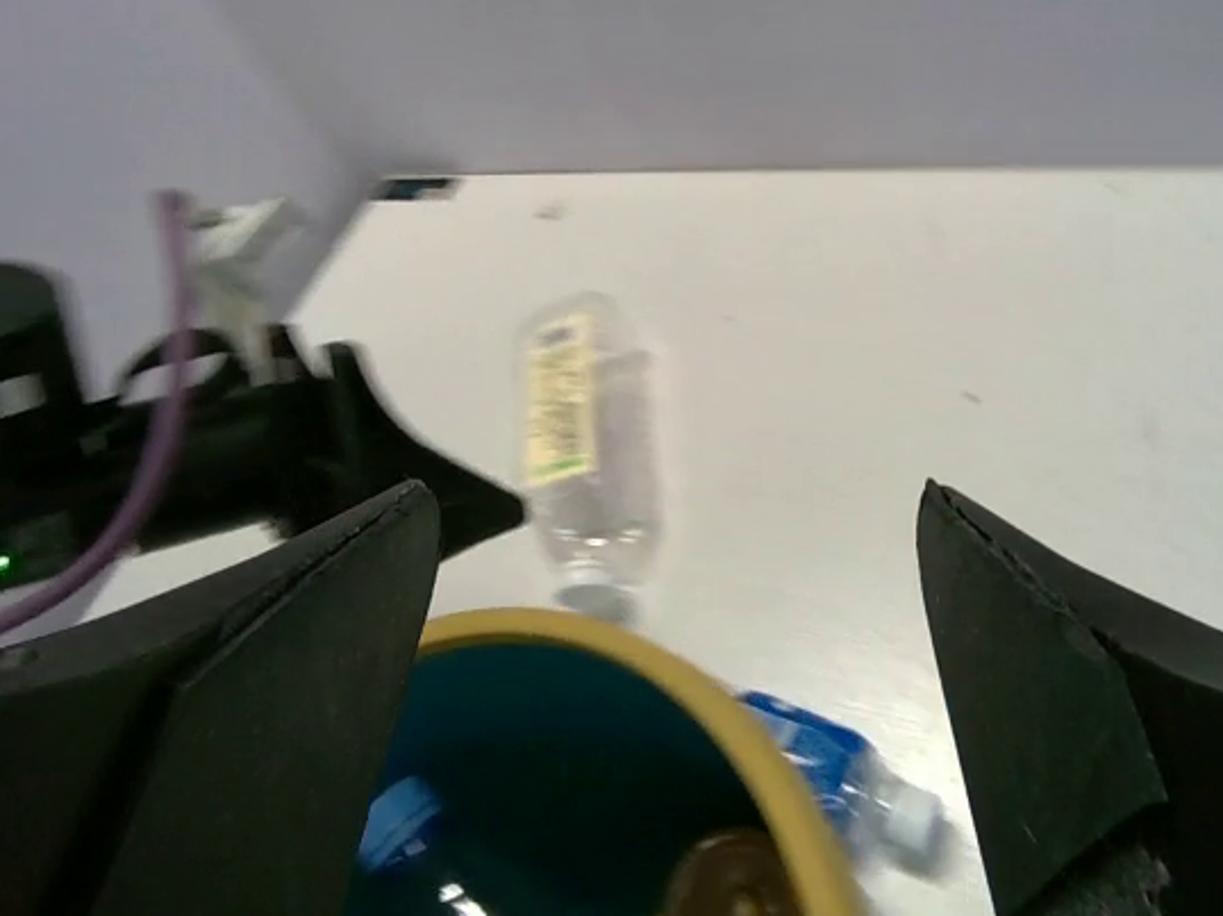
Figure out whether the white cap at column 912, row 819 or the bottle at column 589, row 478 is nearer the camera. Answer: the white cap
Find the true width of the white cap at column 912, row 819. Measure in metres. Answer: roughly 0.029 metres
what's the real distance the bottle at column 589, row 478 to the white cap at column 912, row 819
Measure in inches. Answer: roughly 10.8 inches
